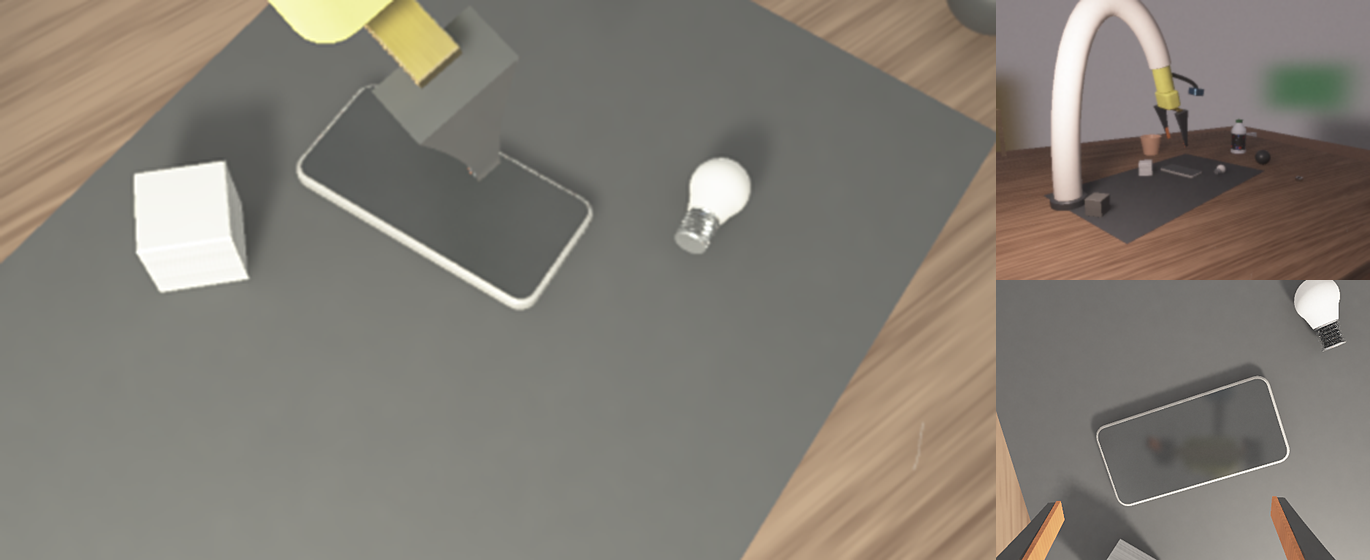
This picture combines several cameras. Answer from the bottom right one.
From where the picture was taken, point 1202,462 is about 10.0 inches away.
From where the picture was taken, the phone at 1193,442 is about 10.0 inches away.
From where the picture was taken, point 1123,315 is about 10.2 inches away.
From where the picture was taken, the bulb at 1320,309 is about 8.6 inches away.
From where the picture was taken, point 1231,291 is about 9.8 inches away.
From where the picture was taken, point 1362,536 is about 10.1 inches away.
